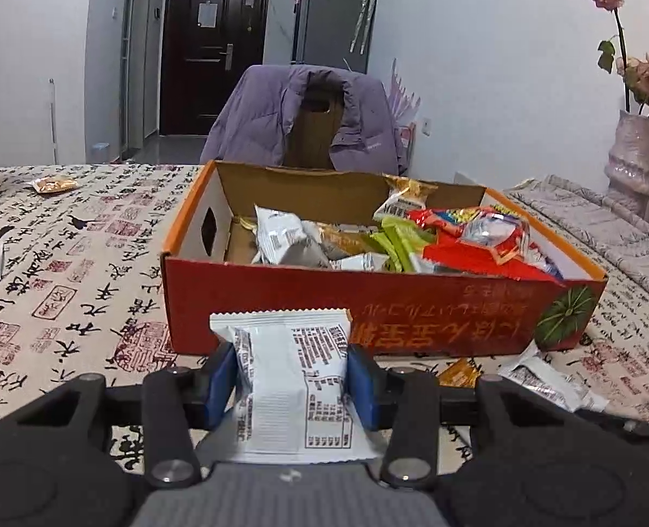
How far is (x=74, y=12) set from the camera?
1855 millimetres

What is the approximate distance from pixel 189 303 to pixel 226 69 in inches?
183.35

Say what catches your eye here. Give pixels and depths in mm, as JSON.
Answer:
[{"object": "white snack packet", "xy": [292, 380], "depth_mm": 126}, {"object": "red cardboard box", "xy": [381, 320], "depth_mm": 247}, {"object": "purple jacket", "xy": [260, 114], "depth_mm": 1122}]

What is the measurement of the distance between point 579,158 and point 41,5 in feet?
9.866

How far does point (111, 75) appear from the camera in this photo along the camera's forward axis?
262.2cm

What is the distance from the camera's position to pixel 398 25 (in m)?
2.217

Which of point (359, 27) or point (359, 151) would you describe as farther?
point (359, 27)

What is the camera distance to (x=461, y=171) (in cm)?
160.1

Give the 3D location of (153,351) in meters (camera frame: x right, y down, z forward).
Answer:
(-0.110, 0.058, 0.242)

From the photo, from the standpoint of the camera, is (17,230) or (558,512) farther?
(17,230)

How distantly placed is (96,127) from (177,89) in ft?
6.421

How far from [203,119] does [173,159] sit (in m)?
1.236

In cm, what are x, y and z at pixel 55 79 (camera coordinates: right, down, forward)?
(-175.1, -121.8, 202.8)

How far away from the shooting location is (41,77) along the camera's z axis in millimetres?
1989

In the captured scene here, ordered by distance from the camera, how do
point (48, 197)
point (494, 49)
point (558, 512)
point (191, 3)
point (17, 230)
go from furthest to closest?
point (191, 3) > point (494, 49) > point (48, 197) > point (17, 230) > point (558, 512)

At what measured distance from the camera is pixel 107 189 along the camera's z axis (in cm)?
49.9

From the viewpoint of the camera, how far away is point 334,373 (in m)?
0.130

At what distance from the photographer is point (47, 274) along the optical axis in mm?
296
